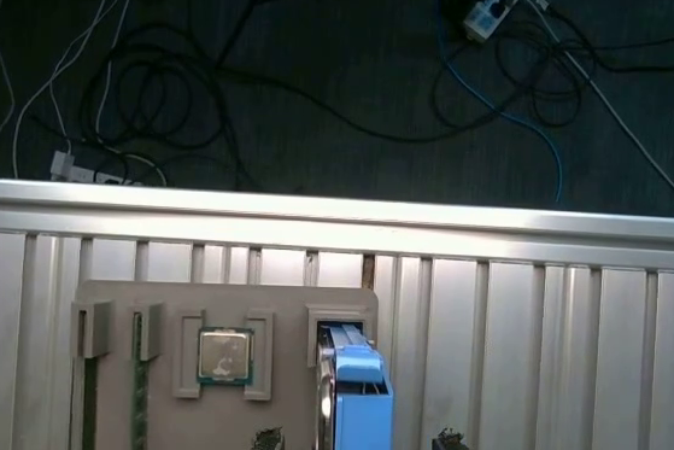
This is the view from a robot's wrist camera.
Hey, how wide's the processor chip? Tell me briefly.
The processor chip is roughly 3.6 cm across.
distance from camera to the processor chip? Tell me briefly.
The depth of the processor chip is 31.2 cm.
Compute the norm of the vector from the power strip at [491, 12] to the processor chip at [223, 355]. Use a full sentence.
The segment joining the power strip and the processor chip has a length of 116.5 cm.
What's the depth to the power strip? Tell me briefly.
The power strip sits 113.3 cm from the camera.
